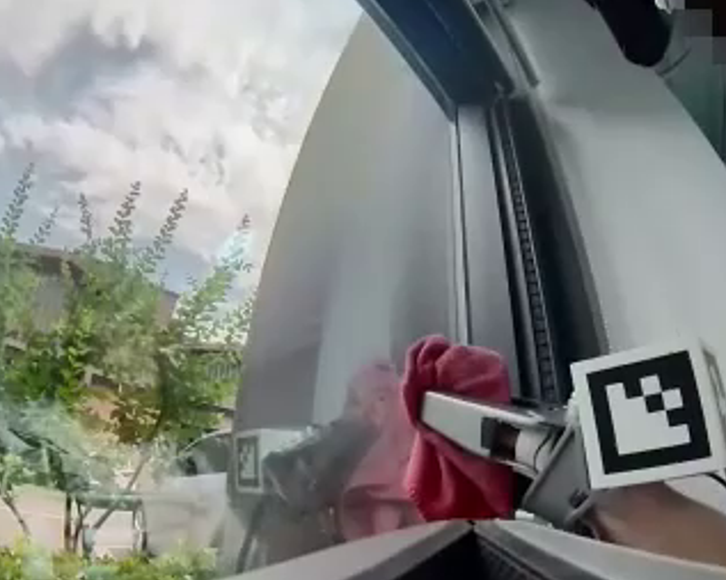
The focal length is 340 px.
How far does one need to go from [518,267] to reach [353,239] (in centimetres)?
47.6

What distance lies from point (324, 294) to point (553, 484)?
672 mm

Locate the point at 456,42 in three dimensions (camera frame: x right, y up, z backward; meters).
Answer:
(0.124, 0.401, -0.495)

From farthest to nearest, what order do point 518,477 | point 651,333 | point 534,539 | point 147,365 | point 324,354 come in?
point 147,365
point 324,354
point 651,333
point 518,477
point 534,539

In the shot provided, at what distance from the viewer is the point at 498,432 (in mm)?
177

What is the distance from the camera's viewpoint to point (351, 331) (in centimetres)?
63.2

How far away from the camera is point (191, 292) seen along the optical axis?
7.088 ft

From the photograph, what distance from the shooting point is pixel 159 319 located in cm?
205.1

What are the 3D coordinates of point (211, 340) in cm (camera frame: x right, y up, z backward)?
(-93.7, -28.6, -214.9)

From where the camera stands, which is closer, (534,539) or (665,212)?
(534,539)

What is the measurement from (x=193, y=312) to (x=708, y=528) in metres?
2.379

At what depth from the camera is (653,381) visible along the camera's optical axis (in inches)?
4.46

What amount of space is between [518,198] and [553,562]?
424 millimetres

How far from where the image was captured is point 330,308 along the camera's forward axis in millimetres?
727

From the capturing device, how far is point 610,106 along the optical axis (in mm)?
447

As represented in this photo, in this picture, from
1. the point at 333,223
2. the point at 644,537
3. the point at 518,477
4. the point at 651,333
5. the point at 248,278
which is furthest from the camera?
the point at 248,278

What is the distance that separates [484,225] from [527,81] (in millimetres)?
369

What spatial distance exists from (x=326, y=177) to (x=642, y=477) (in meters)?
1.129

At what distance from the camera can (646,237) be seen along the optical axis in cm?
32.3

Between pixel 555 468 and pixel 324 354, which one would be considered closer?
pixel 555 468

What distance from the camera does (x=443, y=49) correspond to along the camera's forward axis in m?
0.511

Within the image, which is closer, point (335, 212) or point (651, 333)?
point (651, 333)

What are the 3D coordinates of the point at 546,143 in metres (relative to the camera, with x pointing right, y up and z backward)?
(0.267, 0.238, -0.472)
